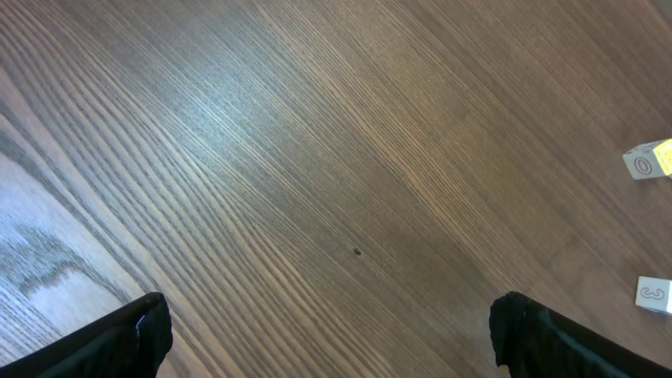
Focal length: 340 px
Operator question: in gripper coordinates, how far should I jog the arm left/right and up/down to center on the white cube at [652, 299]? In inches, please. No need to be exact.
right by 12 inches and down by 7 inches
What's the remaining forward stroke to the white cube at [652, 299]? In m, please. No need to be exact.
0.18 metres
